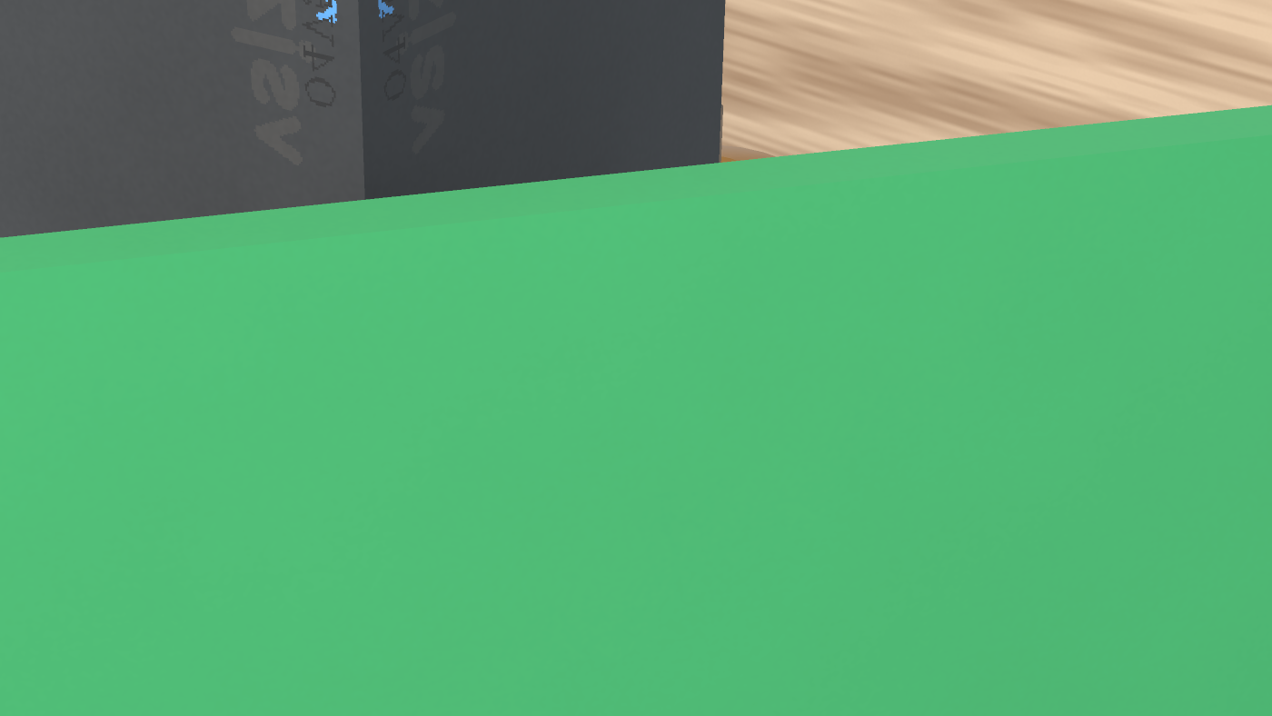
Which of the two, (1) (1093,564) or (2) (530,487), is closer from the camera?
(2) (530,487)

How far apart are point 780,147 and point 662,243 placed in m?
0.609

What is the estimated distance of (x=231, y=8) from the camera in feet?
0.704

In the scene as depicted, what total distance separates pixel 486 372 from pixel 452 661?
0.030 metres

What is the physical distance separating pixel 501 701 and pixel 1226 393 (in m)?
0.079

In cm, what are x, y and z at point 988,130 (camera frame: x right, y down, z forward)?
(11.2, -7.2, 75.2)

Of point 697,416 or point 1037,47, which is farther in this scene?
point 1037,47

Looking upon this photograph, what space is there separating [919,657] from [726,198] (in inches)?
2.29

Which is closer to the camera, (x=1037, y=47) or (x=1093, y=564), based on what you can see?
(x=1093, y=564)

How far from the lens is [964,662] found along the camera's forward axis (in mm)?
244

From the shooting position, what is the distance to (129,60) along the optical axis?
0.734ft

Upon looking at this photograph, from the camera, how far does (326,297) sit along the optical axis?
0.666 ft

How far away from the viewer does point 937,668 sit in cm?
24.3

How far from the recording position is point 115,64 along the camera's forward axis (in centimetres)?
22.5

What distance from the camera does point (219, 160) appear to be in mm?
223

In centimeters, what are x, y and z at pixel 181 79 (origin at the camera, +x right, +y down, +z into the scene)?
(-4.3, -2.6, 22.1)

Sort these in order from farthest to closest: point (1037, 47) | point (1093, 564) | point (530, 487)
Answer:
1. point (1037, 47)
2. point (1093, 564)
3. point (530, 487)

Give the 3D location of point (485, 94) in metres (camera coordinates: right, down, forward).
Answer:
(-0.015, -0.025, 0.229)

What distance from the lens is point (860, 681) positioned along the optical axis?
241 mm

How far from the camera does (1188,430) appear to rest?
0.785 feet

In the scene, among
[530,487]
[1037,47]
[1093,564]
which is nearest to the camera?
[530,487]

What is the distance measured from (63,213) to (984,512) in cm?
9.7
